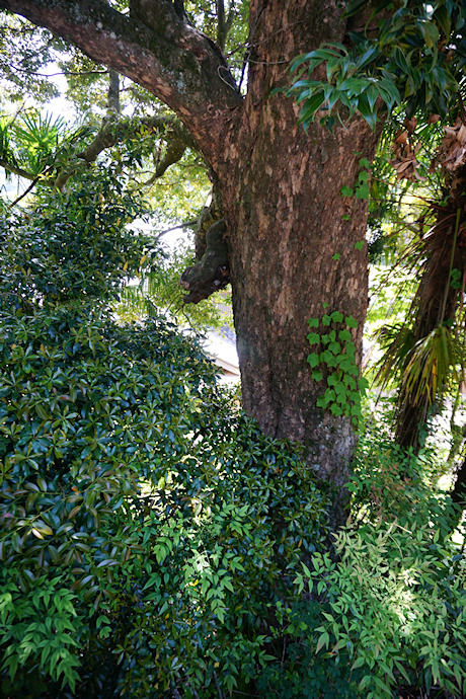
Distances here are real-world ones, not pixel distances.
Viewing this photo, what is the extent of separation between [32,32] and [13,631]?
4878mm

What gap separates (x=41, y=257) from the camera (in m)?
1.90

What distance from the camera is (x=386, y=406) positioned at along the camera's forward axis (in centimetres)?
336

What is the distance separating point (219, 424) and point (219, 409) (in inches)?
4.5

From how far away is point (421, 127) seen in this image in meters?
2.83

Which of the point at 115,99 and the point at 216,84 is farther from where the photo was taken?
the point at 115,99

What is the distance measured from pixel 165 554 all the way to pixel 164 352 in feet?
3.21

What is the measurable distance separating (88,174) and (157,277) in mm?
984

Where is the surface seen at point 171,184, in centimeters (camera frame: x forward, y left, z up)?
(562, 87, 235)

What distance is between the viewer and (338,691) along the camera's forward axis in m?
1.40

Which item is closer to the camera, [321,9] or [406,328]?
[321,9]

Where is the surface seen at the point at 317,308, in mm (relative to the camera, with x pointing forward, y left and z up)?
(2213, -475, 231)

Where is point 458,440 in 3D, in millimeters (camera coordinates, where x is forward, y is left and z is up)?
(3230, -1849, -744)

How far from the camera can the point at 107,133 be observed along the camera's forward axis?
3854 mm

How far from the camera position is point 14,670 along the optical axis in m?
1.00

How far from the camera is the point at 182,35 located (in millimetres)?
2176

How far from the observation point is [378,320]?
542 centimetres

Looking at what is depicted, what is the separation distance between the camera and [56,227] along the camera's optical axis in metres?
2.04

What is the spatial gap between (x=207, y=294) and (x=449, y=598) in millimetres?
2244

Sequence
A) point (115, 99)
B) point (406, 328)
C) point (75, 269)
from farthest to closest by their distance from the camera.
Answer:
1. point (115, 99)
2. point (406, 328)
3. point (75, 269)

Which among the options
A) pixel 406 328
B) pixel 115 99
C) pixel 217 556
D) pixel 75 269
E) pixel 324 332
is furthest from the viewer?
pixel 115 99

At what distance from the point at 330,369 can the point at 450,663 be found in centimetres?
134
